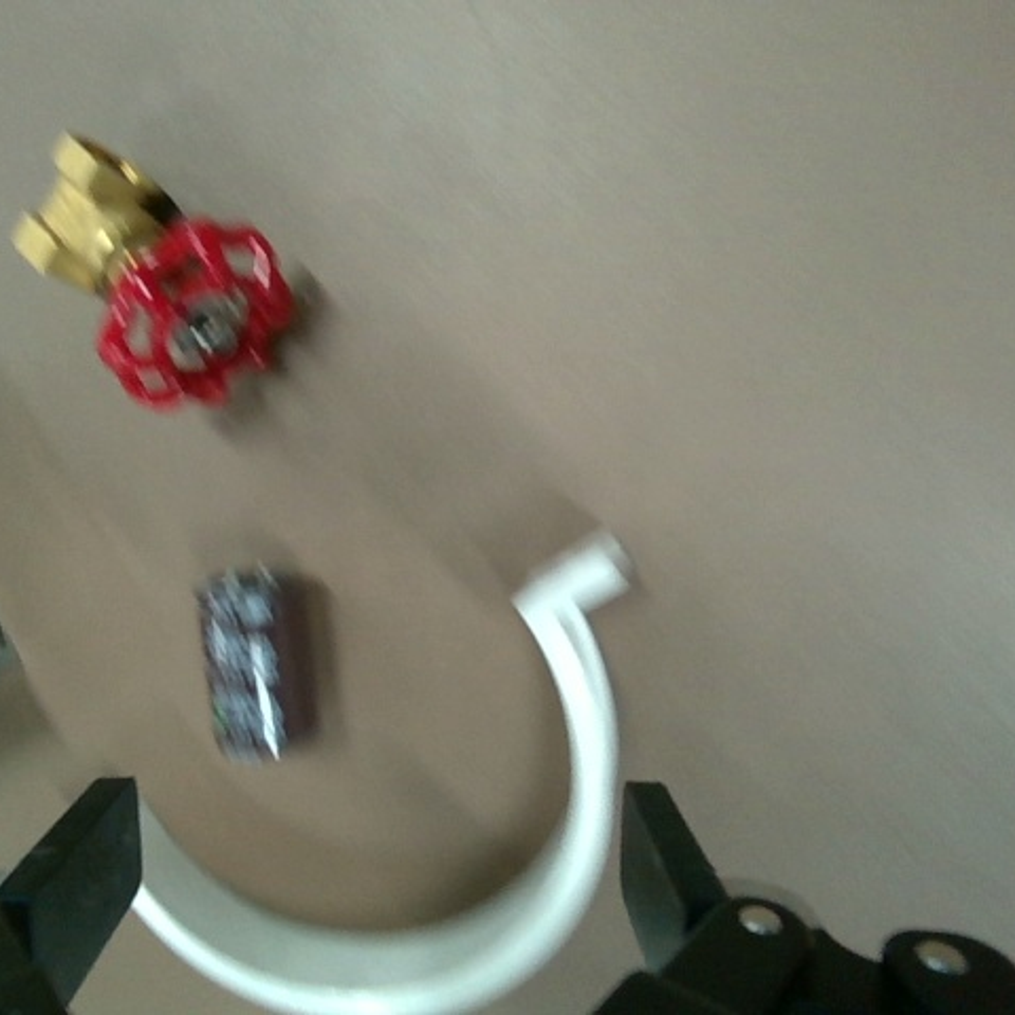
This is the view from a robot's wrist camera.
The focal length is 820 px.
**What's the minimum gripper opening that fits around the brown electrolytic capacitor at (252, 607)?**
3.1 cm.

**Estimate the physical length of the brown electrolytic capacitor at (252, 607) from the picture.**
5.2 cm.

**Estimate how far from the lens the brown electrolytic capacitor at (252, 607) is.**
21.9 cm.

